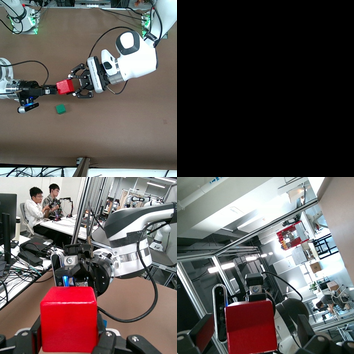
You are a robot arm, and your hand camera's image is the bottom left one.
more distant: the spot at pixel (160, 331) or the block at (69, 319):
spot at pixel (160, 331)
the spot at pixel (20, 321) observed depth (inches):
23.9
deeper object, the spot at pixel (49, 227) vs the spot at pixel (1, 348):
spot at pixel (49, 227)
